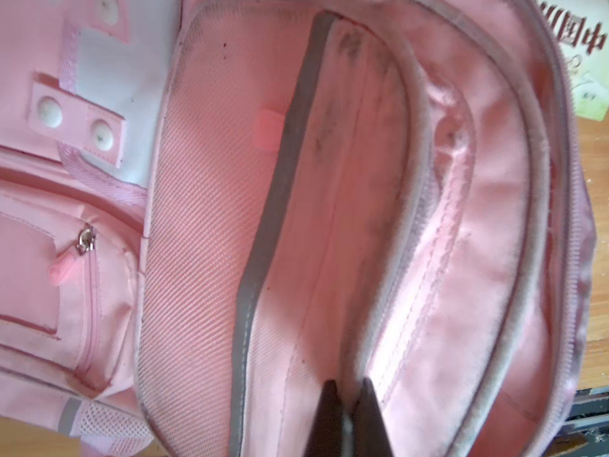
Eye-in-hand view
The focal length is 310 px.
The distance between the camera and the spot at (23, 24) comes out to 19cm.
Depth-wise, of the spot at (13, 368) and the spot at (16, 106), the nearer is the spot at (16, 106).
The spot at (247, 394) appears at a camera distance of 12cm.
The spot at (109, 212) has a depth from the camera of 22cm.
